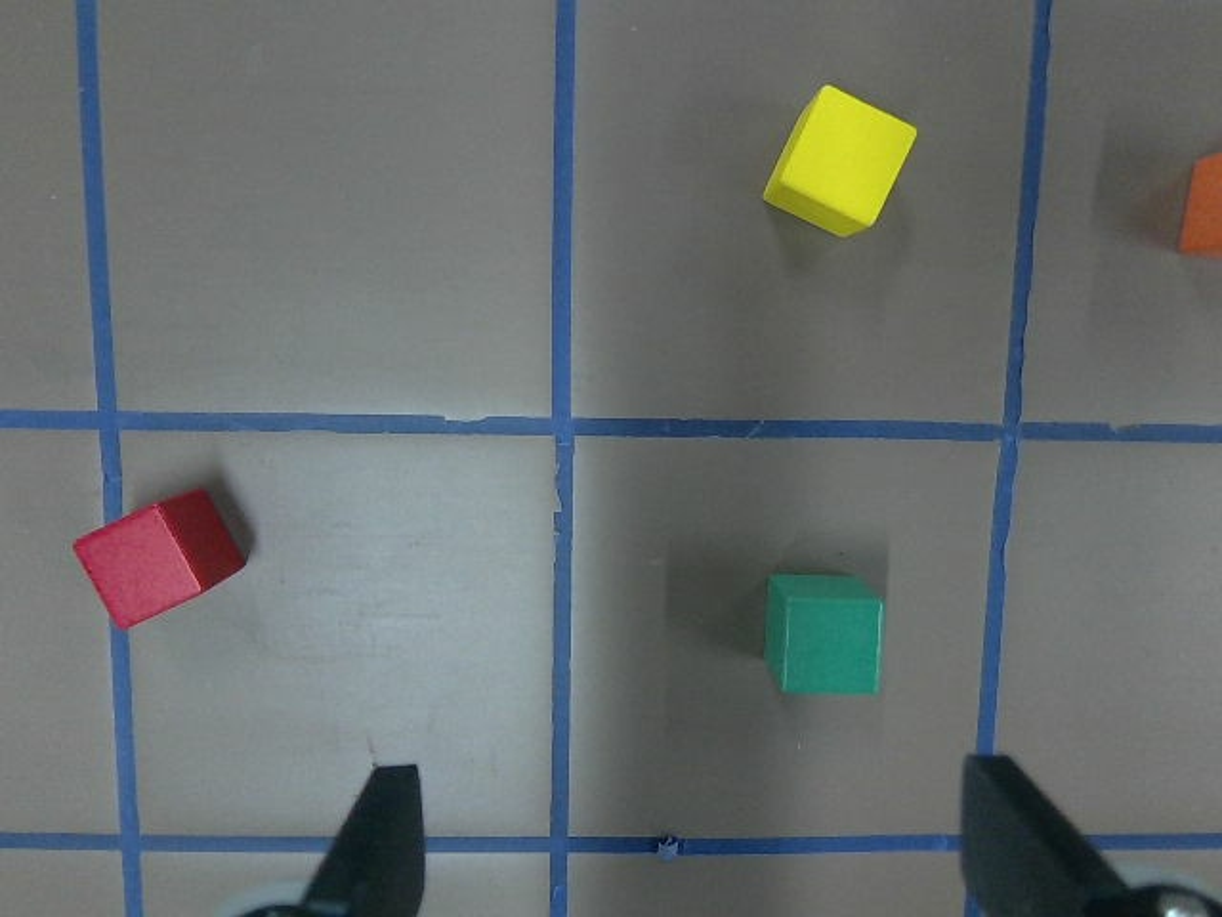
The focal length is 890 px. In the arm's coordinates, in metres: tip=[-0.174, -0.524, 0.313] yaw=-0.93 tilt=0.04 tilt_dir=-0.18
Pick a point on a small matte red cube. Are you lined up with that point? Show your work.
Small matte red cube: pixel (167, 553)
Spot straight below the gripper: (626, 518)
Gap right in the image: about -0.224 m
Gap up in the image: about -0.004 m
Image right, in the arm's axes = (cos(yaw), sin(yaw)) = (cos(-0.93), sin(-0.93)) = (0.598, -0.802)
Image up, in the arm's axes = (-sin(yaw), cos(yaw)) = (0.802, 0.598)
Move = gap right * image right + gap up * image up = -0.224 * (0.598, -0.802) + (-0.004) * (0.802, 0.598) = (-0.137, 0.177) m
Target = tip + move = (-0.174, -0.524) + (-0.137, 0.177) = (-0.311, -0.347) m
Length of the move = sqrt((-0.137)^2 + 0.177^2) = 0.224 m
Lined up (within 0.02 m)? 0.224 >= 0.02, so no
